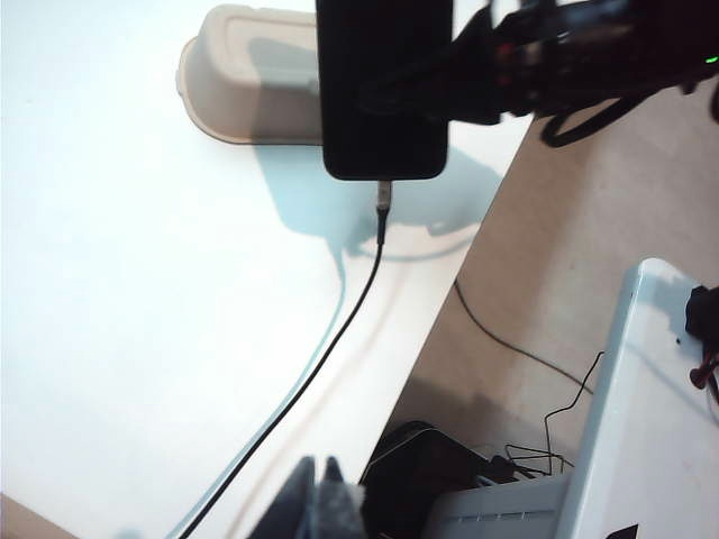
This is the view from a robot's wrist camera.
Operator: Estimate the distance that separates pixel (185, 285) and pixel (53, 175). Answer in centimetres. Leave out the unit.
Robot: 12
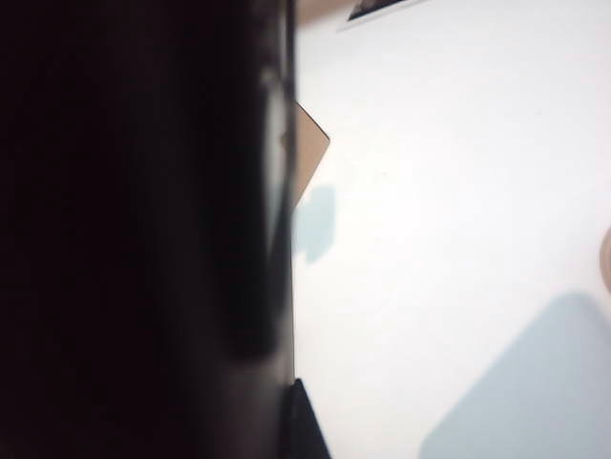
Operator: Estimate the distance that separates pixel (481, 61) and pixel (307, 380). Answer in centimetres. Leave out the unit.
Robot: 31
